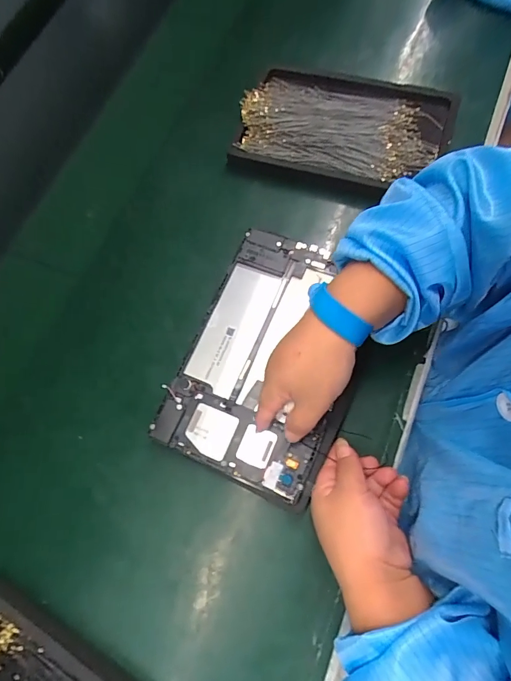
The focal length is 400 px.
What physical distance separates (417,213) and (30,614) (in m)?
0.45

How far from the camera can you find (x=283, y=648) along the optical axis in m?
0.33

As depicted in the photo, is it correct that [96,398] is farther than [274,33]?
No

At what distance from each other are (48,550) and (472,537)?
35.5 cm

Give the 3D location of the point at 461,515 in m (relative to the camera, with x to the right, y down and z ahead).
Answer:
(0.133, 0.113, 0.257)

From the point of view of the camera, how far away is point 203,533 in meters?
0.36

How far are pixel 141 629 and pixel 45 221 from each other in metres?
0.45

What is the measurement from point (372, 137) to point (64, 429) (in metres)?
0.46

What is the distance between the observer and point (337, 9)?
2.715ft

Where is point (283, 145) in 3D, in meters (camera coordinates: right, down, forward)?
(0.032, -0.227, 0.463)

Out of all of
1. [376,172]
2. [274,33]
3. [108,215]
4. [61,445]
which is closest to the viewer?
[61,445]

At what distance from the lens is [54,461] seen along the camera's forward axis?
0.39 metres

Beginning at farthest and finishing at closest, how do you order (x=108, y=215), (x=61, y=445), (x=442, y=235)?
(x=108, y=215) → (x=61, y=445) → (x=442, y=235)

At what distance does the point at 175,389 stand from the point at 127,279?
15.5cm

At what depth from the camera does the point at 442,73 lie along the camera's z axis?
0.52 metres

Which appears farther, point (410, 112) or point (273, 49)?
point (273, 49)

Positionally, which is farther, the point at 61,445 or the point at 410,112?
the point at 410,112

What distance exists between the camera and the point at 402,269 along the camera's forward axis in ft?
0.92

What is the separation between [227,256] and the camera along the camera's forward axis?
0.45m

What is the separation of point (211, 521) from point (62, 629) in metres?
0.15

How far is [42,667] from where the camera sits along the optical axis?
32.3cm

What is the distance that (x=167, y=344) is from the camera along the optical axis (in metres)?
0.42

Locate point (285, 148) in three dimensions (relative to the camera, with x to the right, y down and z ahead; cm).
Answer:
(3.4, -22.3, 46.3)
